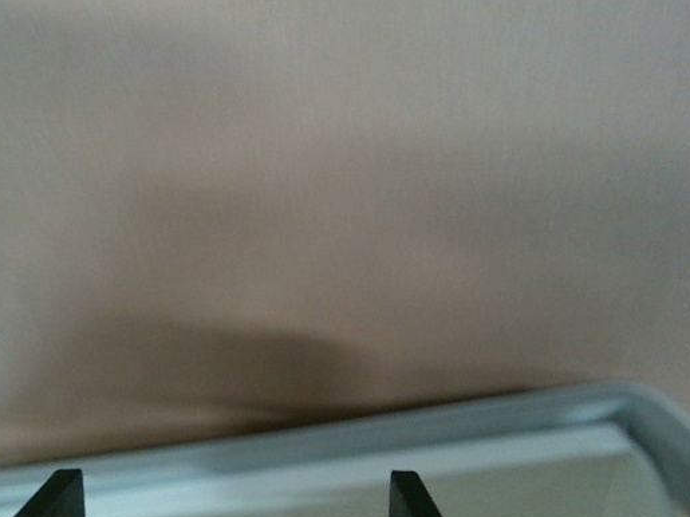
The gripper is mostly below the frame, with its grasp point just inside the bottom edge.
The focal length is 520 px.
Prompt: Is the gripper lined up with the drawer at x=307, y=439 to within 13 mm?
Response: No

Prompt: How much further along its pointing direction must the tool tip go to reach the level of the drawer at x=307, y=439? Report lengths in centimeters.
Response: Still 3.2 cm.

